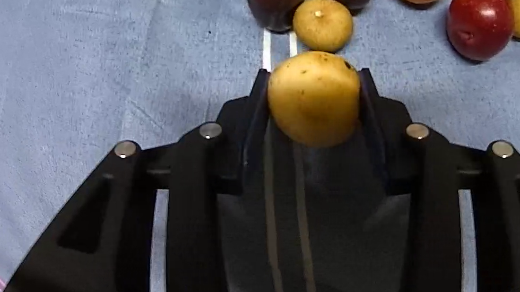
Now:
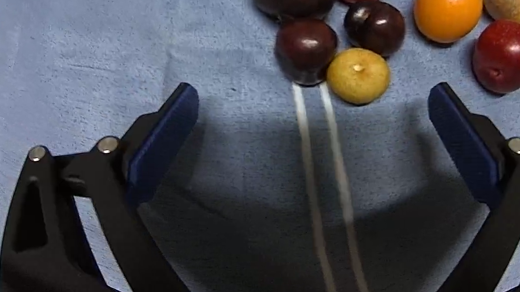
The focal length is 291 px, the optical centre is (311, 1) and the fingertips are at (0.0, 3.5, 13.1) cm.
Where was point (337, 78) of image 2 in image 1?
[299, 23]
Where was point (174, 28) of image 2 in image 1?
out of view
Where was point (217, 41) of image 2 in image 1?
out of view
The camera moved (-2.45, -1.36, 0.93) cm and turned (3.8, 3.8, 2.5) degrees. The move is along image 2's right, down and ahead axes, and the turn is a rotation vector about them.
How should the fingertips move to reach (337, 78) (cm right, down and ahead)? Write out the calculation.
Same point in image 1: (299, 23)
Lens distortion: small
Corrected for the turn = (299, 23) rotated by (-3.8, -3.8, -2.5) degrees = (281, 44)
Disparity in x = 281 − 337 = -56 px
Pixels from centre = 281 − 311 = -30 px
Depth = (focal length × move right − pixels from centre × move ahead) / disparity = (291 × (-2.45) − (-30) × 0.93) / (-56) = (-712.95 − (-27.9)) / (-56) = -685.05 / (-56) = 12.2 cm
Right of the camera = (x − centre x) × depth / focal length = (337 − 311) × 12.2 / 291 = 1.1 cm
Down from the camera = (y − centre y) × depth / focal length = (78 − 1) × 12.2 / 291 = 3.2 cm
Offset = (right, down, depth) − fingertips = (1.1, 3.2, 12.2) − (0.0, 3.5, 13.1) = (1.1, -0.3, -0.9) cm
Would closing now pinch that exact spot? yes
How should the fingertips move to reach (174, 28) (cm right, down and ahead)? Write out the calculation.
Same point in image 1: out of view, so can't triangulate
Depth ≈ 14.4 cm
Right of the camera ≈ -7.4 cm
Down from the camera ≈ 1.4 cm
Offset = (right, down, depth) − fingertips = (-7.4, 1.4, 14.4) − (0.0, 3.5, 13.1) = (-7.4, -2.1, 1.3) cm
Would closing now pinch that exact spot? no
